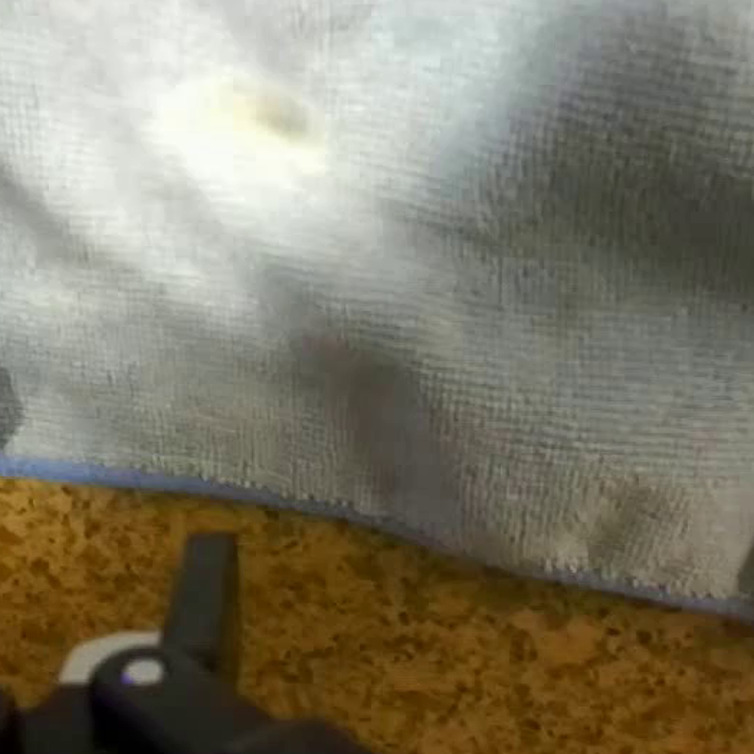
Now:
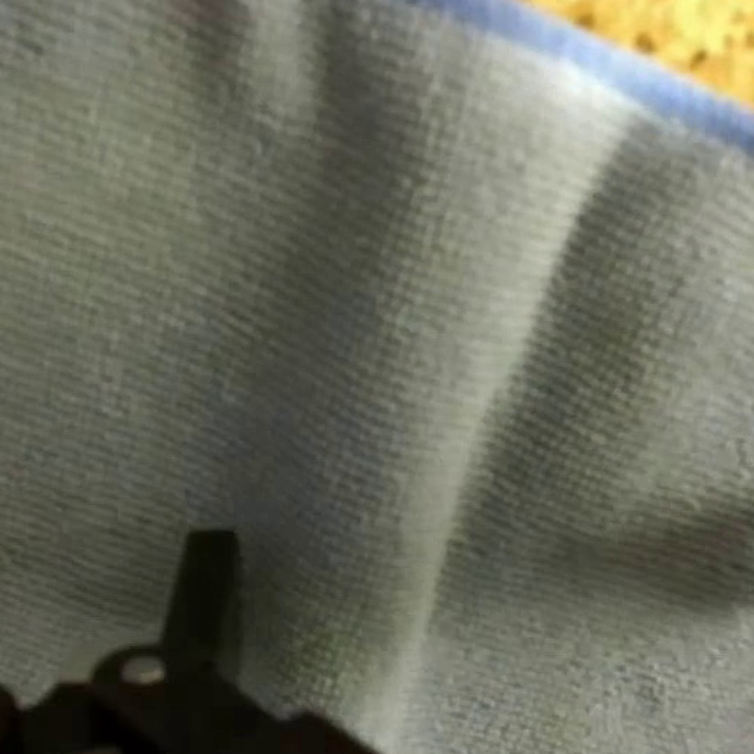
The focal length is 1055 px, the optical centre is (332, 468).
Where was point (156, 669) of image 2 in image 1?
on the gripper
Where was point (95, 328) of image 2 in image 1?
out of view
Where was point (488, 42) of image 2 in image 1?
out of view
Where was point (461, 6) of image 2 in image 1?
out of view
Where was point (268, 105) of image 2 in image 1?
out of view
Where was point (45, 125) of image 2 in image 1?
out of view
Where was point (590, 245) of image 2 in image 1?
out of view
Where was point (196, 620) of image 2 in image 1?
on the gripper
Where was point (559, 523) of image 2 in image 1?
out of view
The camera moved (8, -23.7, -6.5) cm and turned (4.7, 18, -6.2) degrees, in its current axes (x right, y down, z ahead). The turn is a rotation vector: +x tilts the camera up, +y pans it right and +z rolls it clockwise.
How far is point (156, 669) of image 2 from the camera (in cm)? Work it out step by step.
In image 1: it moves with the camera, so can't triangulate
Depth by eye ≈ 11.5 cm
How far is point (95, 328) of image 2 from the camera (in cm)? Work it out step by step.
In image 1: out of view, so can't triangulate
Depth by eye ≈ 15.1 cm
